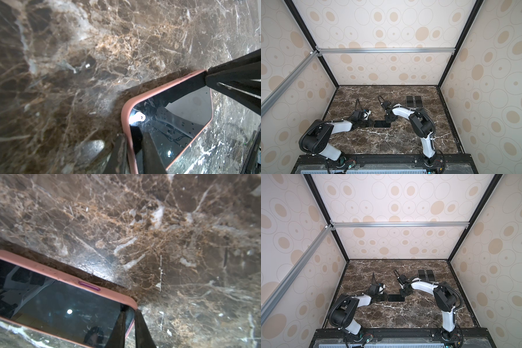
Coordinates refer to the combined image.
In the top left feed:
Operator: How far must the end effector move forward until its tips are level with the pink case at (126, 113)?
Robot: I'd say 9 mm.
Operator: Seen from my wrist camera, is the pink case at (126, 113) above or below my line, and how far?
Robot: Go 19 mm up.
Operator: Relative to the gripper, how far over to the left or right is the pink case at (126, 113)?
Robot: Something like 5 mm left.
